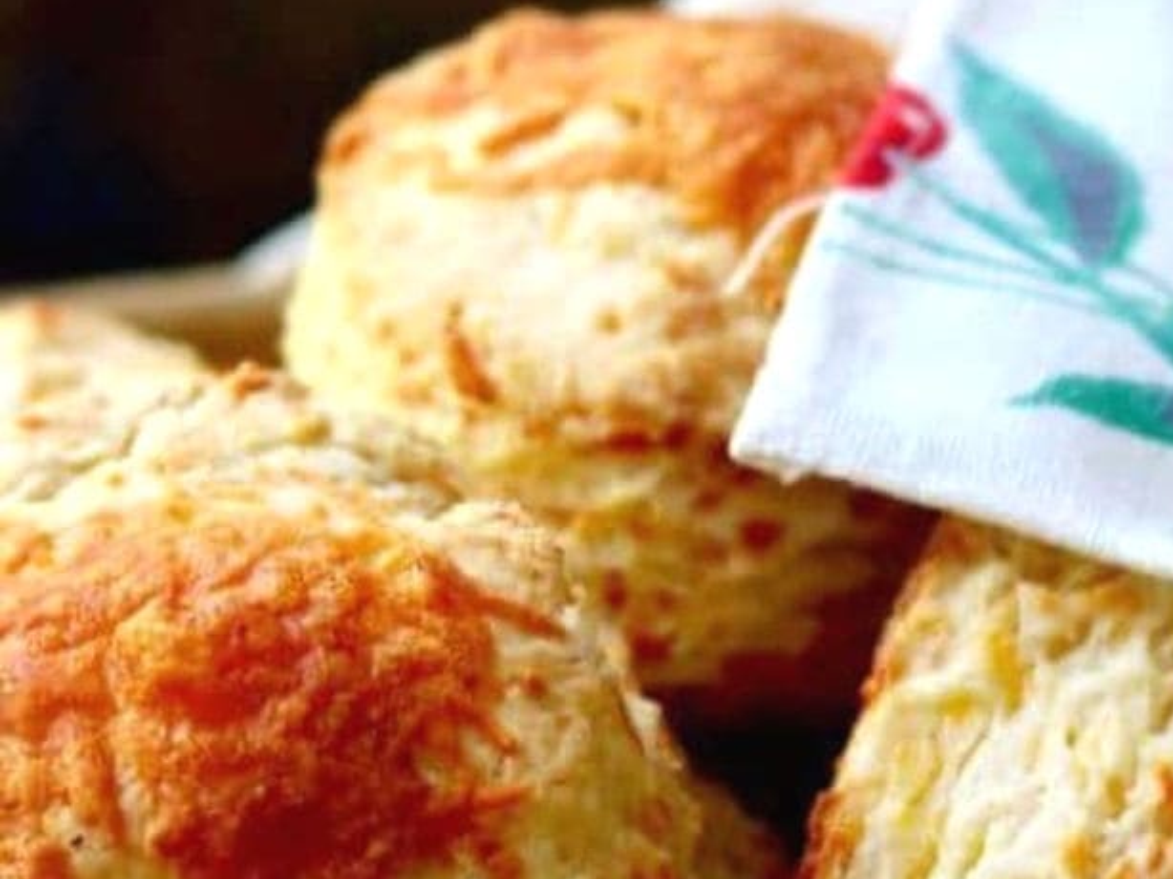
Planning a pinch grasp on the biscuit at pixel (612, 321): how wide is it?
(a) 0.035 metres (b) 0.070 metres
(b)
